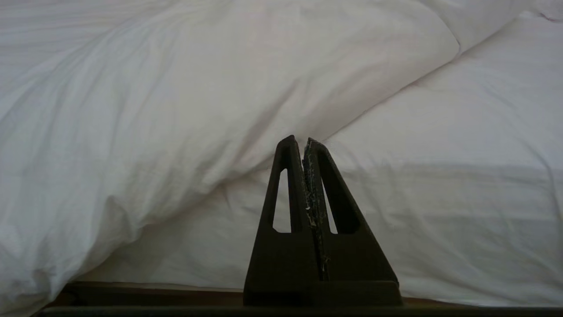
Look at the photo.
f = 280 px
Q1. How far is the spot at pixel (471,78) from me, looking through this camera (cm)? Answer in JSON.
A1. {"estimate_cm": 42.7}

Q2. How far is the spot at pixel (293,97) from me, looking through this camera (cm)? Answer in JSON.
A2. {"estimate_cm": 29.7}

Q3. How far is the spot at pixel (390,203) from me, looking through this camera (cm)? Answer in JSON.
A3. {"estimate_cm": 32.7}

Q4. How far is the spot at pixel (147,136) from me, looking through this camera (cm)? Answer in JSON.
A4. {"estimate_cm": 27.8}

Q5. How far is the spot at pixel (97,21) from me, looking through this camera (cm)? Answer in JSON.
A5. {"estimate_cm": 60.2}

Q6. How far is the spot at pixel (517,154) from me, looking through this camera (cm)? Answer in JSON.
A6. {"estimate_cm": 30.7}

